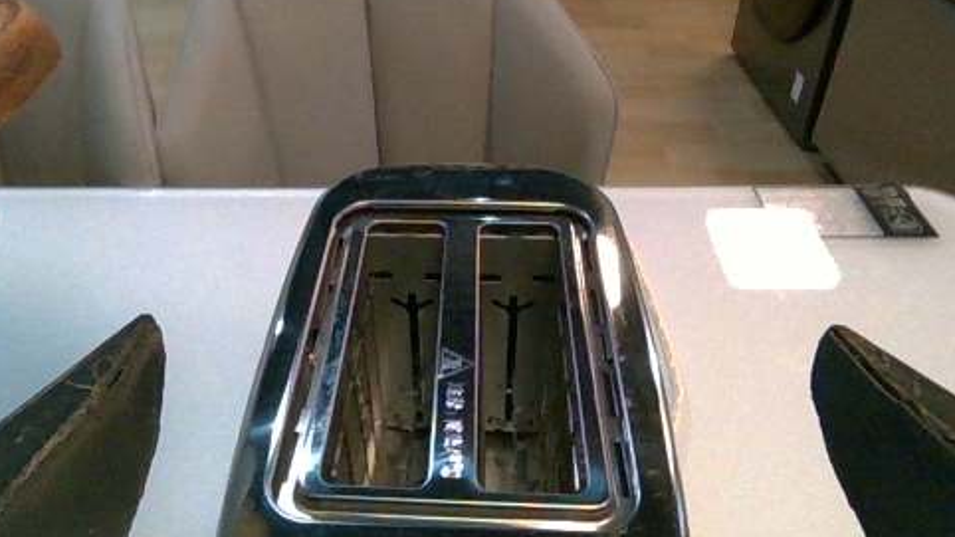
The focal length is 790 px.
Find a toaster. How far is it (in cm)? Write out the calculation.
Location: (454, 468)
Opposite edges: (250, 402), (668, 402)
Size in the image = 668 - 250 = 418 px
Actual size ≈ 13.1 cm
Distance = focal length · actual size / size in the image = 790 · 13.1 / 418 = 24.8 cm
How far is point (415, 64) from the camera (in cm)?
87.1
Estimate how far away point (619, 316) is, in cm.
27.0
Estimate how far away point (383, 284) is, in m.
0.329
